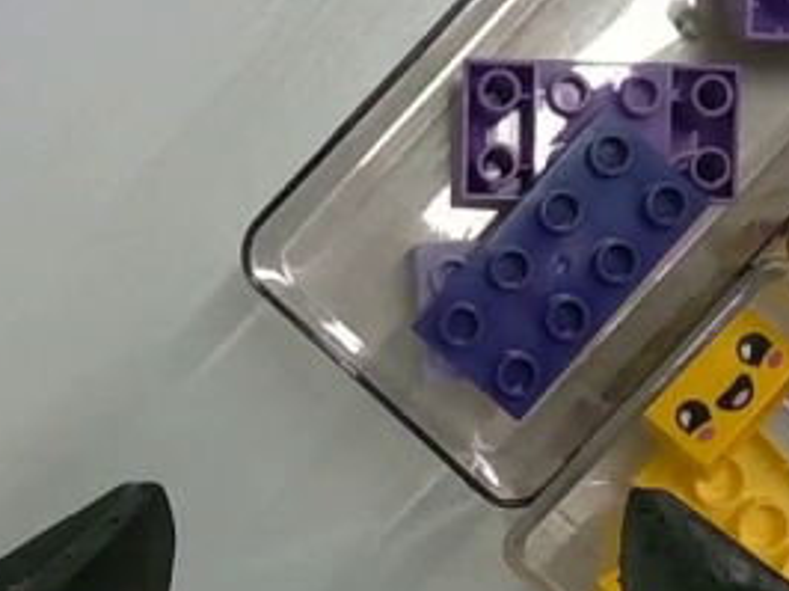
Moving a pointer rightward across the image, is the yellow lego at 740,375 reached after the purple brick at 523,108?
Yes.
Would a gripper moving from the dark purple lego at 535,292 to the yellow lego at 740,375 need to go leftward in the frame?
No.
